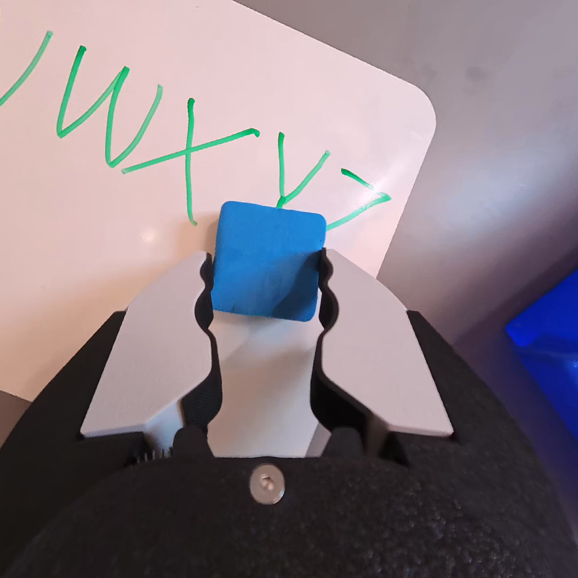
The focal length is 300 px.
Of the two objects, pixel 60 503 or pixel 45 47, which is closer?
pixel 60 503

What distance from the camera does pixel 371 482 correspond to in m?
0.05

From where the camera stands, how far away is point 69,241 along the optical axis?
5.62 inches

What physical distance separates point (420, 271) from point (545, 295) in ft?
0.22

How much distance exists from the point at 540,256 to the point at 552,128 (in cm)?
7.3

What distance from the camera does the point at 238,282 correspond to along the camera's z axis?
131 mm

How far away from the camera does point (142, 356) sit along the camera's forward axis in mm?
75

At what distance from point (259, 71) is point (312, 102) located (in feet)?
0.11

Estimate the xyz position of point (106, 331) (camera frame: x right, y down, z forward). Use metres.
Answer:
(-0.052, 0.012, 0.081)

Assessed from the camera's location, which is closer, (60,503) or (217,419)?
(60,503)

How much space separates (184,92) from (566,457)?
286mm

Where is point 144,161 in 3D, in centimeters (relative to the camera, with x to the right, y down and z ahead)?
(-7.6, -6.6, 14.7)

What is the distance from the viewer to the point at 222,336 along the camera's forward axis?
0.508ft

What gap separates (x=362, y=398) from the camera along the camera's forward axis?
0.230 ft

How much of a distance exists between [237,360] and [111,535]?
0.11 metres

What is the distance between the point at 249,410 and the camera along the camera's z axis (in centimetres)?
15.8

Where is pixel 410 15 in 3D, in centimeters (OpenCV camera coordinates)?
(6.6, -15.3, 16.6)

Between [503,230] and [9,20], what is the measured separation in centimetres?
28.4

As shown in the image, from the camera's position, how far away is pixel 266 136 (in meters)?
0.16

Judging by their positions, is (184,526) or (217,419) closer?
(184,526)

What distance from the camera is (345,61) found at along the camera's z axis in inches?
6.34
